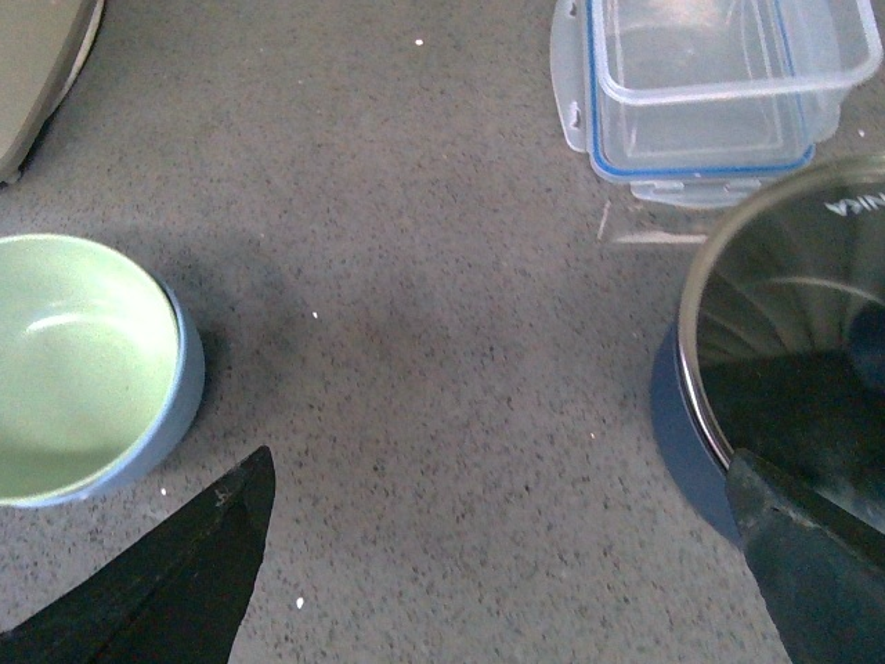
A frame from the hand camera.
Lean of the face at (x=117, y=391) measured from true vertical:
77 degrees
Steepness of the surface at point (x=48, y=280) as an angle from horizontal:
72 degrees
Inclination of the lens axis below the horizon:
66 degrees
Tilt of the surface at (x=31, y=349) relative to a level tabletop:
47 degrees
